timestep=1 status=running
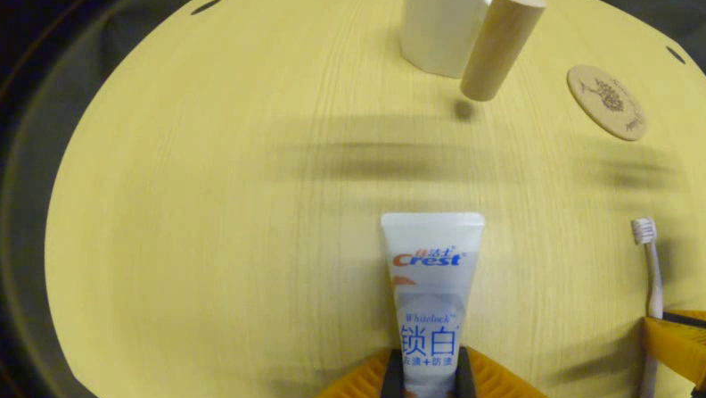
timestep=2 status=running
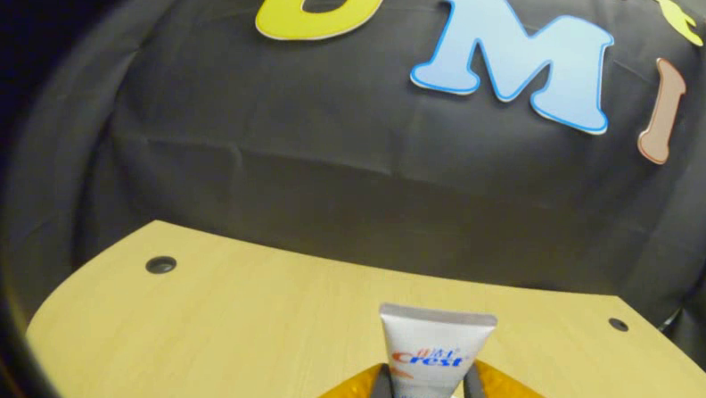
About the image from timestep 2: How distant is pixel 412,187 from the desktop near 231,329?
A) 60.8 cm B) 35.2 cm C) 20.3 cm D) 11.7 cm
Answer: B
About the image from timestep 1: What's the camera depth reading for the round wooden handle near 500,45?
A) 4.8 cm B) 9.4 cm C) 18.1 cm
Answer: B
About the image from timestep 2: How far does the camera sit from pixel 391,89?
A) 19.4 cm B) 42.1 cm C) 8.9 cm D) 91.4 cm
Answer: B
